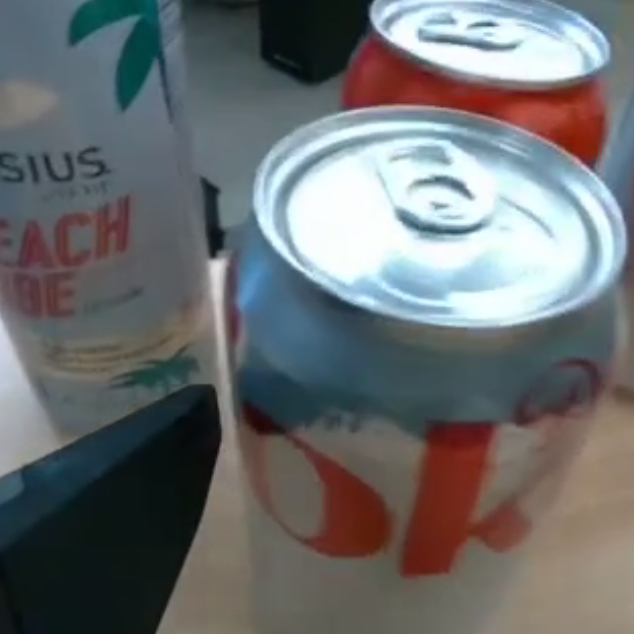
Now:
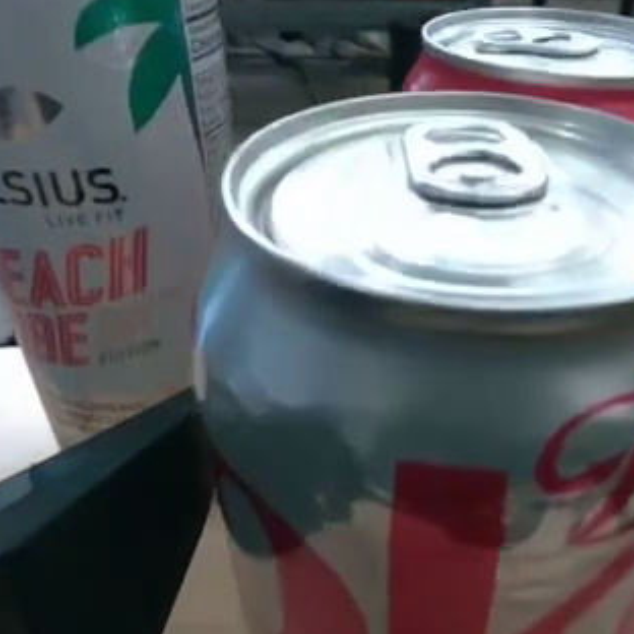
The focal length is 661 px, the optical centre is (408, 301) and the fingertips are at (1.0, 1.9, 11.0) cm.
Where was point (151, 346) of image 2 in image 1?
[132, 295]
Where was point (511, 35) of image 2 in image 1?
[447, 20]
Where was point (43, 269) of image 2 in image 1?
[33, 236]
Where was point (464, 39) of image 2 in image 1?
[403, 18]
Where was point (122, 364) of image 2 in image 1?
[105, 312]
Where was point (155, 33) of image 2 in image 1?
[137, 25]
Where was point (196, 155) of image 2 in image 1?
[171, 128]
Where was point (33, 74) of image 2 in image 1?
[28, 69]
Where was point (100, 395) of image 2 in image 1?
[83, 340]
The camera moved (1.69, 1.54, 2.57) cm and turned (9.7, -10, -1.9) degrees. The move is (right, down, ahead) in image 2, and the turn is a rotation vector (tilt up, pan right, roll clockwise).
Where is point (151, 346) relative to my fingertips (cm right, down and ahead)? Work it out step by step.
In image 1: (132, 295)
Lens distortion: small
Without the rotation = (132, 295) rotated by (-9.7, 10, 1.9) degrees = (256, 398)
Parallax in x = 256 − 151 = 105 px
Pixels from centre = 256 − 408 = -152 px
Depth = (focal length × move right − pixels from centre × move ahead) ÷ parallax = (661 × 1.69 − (-152) × 2.57) ÷ 105 = (1117.09 − (-390.64)) ÷ 105 = 1507.73 ÷ 105 = 14.4 cm
Right of the camera = (x − centre x) × depth ÷ focal length = (151 − 408) × 14.4 ÷ 661 = -5.6 cm
Down from the camera = (y − centre y) × depth ÷ focal length = (346 − 301) × 14.4 ÷ 661 = 1.0 cm
From the fingertips = (right, down, depth) − fingertips = (-5.6, 1.0, 14.4) − (1.0, 1.9, 11.0) = (-6.6, -0.9, 3.4) cm
Between the fingers? no
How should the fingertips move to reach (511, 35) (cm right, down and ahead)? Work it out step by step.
In image 1: (447, 20)
Lens distortion: small
Without the rotation = (447, 20) rotated by (-9.7, 10, 1.9) degrees = (567, 142)
Parallax in y = 142 − 35 = 107 px
Pixels from centre = 142 − 301 = -159 px
Depth = (focal length × move down − pixels from centre × move ahead) ÷ parallax = (661 × 1.54 − (-159) × 2.57) ÷ 107 = (1017.94 − (-408.63)) ÷ 107 = 1426.57 ÷ 107 = 13.3 cm
Right of the camera = (x − centre x) × depth ÷ focal length = (511 − 408) × 13.3 ÷ 661 = 2.1 cm
Down from the camera = (y − centre y) × depth ÷ focal length = (35 − 301) × 13.3 ÷ 661 = -5.4 cm
From the fingertips = (right, down, depth) − fingertips = (2.1, -5.4, 13.3) − (1.0, 1.9, 11.0) = (1.1, -7.3, 2.3) cm
Between the fingers? no
